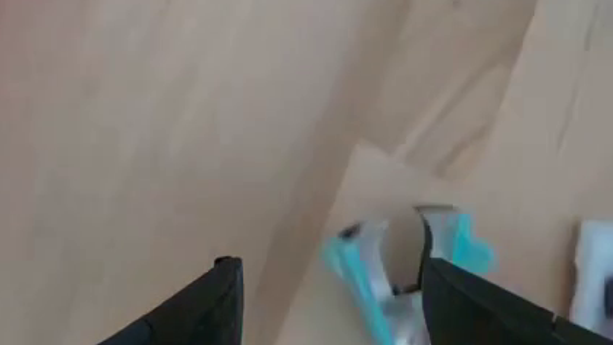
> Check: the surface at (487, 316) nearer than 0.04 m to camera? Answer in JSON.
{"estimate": false}
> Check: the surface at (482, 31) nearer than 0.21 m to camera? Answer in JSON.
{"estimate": true}
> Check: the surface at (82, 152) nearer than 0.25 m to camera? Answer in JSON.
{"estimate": true}
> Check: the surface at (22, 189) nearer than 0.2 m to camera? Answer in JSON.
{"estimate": true}
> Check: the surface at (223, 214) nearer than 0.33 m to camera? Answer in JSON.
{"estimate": true}
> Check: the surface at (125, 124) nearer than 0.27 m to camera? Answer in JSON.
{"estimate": true}
